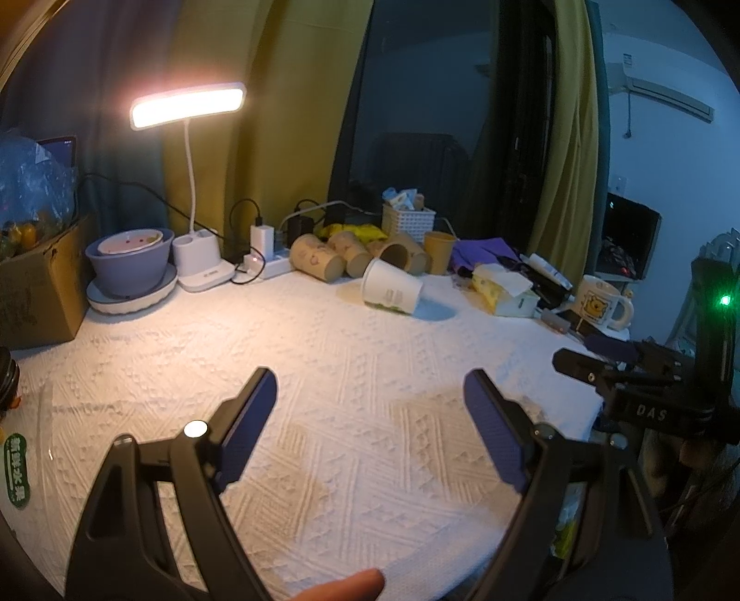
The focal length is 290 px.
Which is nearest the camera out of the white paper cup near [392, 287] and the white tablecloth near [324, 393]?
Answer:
Going with the white tablecloth.
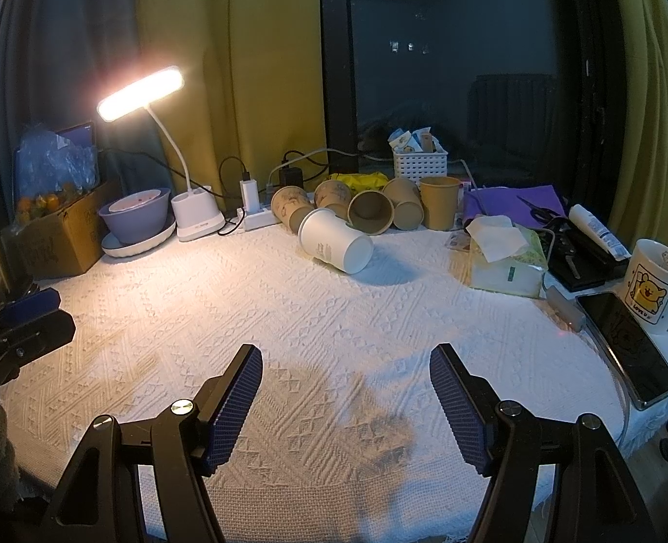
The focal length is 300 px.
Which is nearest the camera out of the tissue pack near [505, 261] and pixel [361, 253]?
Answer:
Going with the tissue pack near [505, 261].
